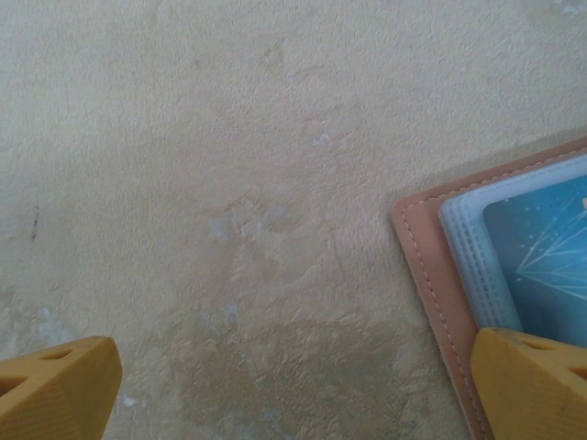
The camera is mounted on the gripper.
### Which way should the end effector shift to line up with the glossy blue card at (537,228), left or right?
right

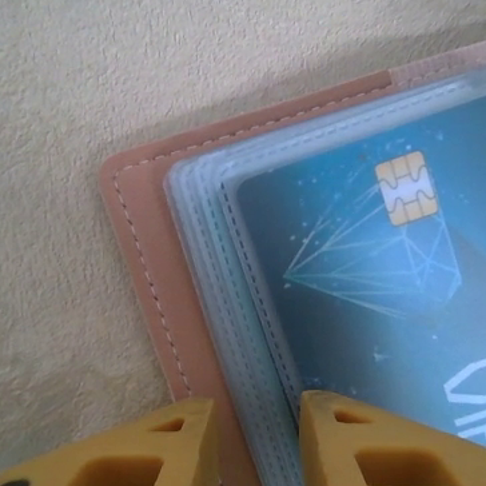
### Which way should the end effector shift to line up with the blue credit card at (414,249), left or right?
right

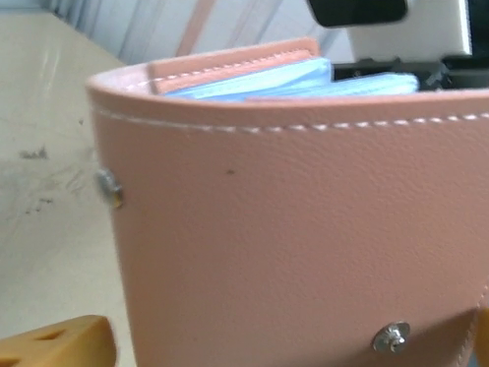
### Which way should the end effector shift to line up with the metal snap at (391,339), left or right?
right

